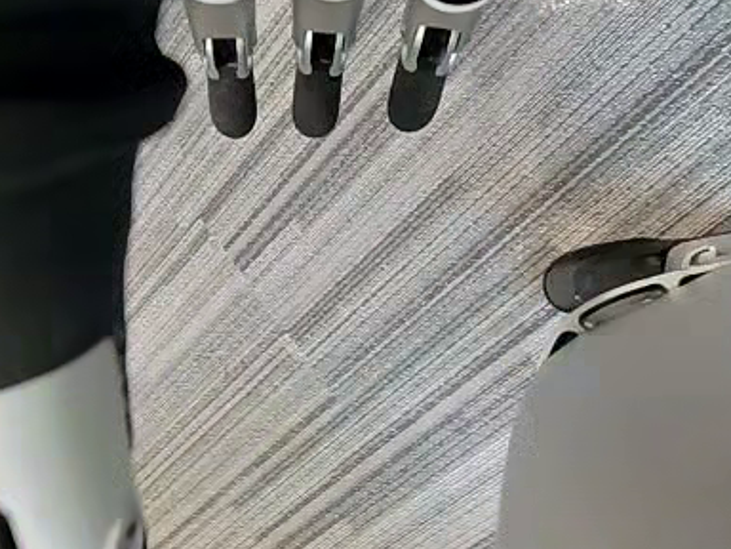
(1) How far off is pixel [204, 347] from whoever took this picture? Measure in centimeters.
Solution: It's about 72.8cm away.
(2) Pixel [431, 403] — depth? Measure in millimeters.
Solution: Somewhere near 645mm.
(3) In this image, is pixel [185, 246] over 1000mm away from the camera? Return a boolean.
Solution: False
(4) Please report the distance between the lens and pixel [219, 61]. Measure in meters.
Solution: It's 0.149m away.
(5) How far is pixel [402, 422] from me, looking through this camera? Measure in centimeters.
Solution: About 65.5cm from the camera.
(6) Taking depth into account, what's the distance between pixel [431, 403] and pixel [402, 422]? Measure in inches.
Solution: About 1.6in.
